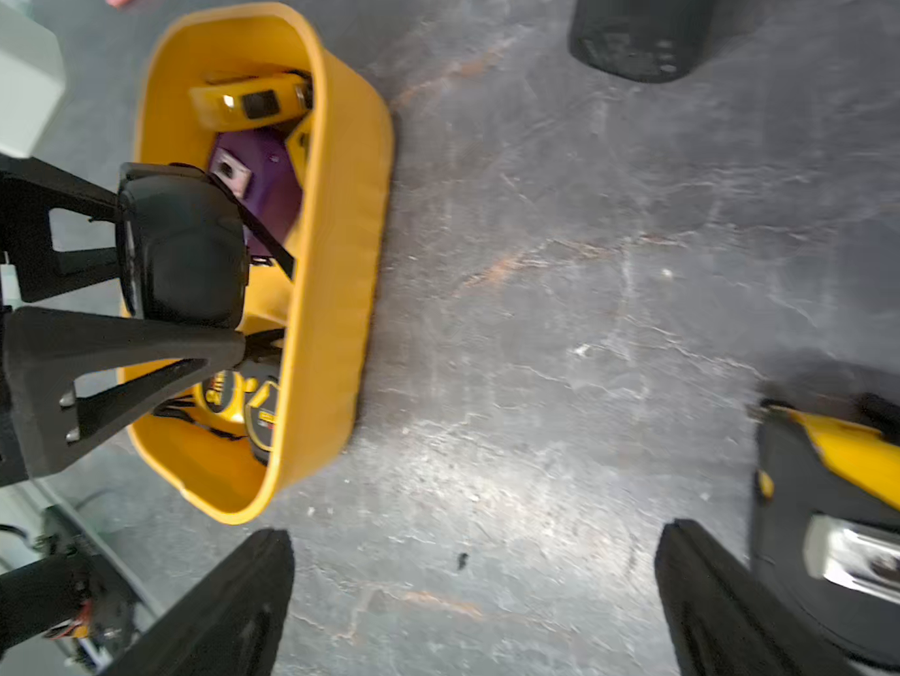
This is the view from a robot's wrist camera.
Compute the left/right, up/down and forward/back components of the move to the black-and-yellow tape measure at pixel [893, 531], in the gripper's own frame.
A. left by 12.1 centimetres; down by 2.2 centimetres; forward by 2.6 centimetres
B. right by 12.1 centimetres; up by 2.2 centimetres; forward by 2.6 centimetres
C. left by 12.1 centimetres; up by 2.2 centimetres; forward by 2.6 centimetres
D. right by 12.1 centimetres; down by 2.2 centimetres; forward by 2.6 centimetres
D
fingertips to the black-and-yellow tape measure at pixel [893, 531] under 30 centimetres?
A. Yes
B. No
A
